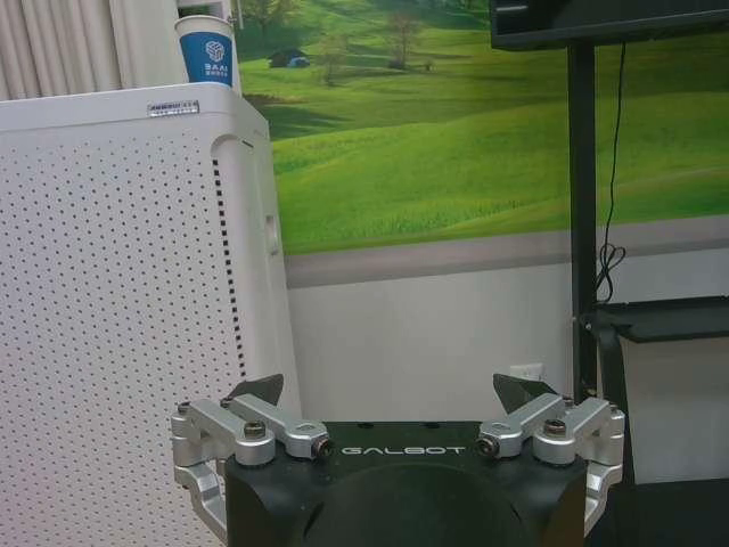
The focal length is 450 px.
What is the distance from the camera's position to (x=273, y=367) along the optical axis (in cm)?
73.1

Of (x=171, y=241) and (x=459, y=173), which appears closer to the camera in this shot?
(x=171, y=241)

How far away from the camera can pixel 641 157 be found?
1081 millimetres

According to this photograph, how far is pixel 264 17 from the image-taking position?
103.6 cm

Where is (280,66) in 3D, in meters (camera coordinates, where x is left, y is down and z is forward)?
(0.203, -0.503, 1.052)

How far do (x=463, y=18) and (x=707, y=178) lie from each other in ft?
2.33

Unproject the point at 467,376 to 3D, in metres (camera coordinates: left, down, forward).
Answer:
(-0.263, 0.253, 1.174)

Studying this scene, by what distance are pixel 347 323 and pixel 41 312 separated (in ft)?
2.18

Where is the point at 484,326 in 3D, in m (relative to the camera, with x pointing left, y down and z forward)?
(-0.302, 0.120, 1.152)

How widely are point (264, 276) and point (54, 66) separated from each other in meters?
0.68

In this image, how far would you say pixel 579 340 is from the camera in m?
1.03

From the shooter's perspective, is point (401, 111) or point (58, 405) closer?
point (58, 405)

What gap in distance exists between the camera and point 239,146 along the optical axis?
650mm

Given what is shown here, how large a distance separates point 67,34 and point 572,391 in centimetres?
142.5

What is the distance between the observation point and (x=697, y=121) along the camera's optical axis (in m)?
1.07

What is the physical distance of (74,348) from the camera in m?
0.65

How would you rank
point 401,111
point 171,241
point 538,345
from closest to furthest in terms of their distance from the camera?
point 171,241
point 401,111
point 538,345

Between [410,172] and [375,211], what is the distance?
0.13 meters

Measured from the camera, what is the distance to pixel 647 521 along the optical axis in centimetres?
104.6

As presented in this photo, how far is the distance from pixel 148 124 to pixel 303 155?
0.51 meters

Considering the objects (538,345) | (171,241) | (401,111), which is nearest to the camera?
(171,241)

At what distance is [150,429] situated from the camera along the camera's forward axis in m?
0.67

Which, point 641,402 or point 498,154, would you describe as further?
point 641,402
